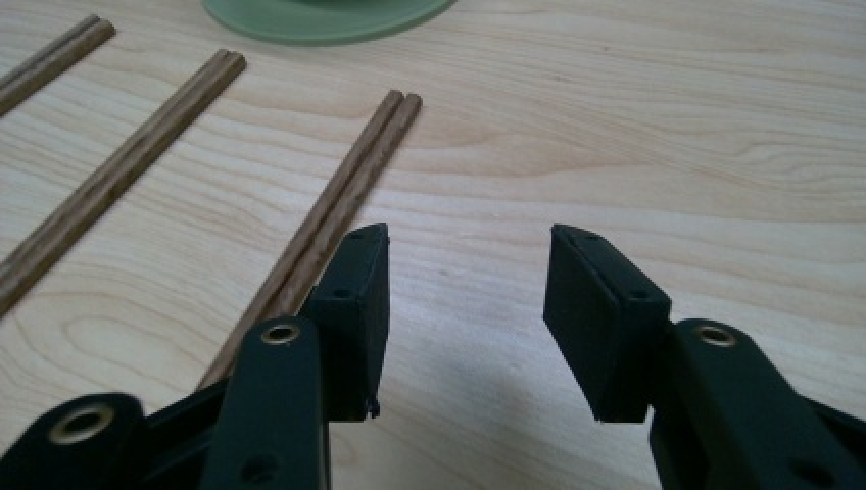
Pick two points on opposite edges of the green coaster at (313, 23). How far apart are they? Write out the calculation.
Actual size ≈ 10.7 cm
Edges: (219, 22), (423, 22)
Size in pixels = 423 − 219 = 204 px
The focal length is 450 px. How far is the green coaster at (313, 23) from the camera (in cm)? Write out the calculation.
Depth = focal length × actual size ÷ size in pixels = 450 × 10.7 ÷ 204 = 23.6 cm
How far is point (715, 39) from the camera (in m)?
0.216
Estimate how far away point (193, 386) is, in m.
0.129
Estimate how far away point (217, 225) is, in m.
0.161
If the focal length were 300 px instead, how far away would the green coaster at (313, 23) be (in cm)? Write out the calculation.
Depth = focal length × actual size ÷ size in pixels = 300 × 10.7 ÷ 204 = 15.7 cm
